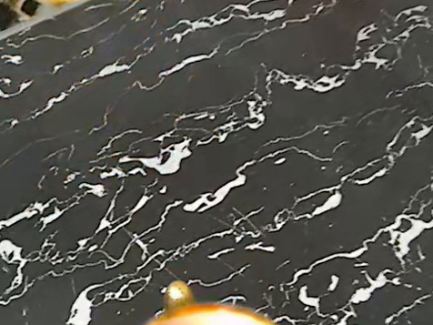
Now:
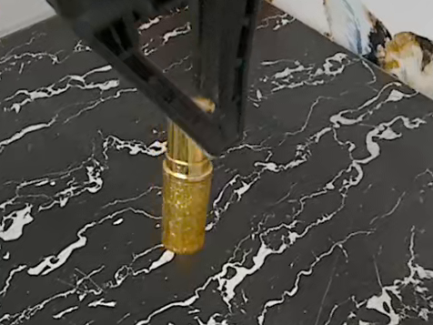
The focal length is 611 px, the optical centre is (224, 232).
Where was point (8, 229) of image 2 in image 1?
[165, 163]
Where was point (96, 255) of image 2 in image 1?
[255, 195]
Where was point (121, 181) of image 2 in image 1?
[284, 118]
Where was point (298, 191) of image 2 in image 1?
out of view
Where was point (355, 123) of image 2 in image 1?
out of view
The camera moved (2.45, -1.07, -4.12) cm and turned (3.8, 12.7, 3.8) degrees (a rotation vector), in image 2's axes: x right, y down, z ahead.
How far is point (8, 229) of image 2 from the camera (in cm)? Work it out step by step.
Same point in image 1: (165, 163)
Lens distortion: small, but non-square pixels can throw off triangulation
Depth ≈ 49.9 cm
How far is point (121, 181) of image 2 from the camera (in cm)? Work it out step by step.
Same point in image 1: (284, 118)
Lens distortion: small, but non-square pixels can throw off triangulation
Depth ≈ 54.3 cm
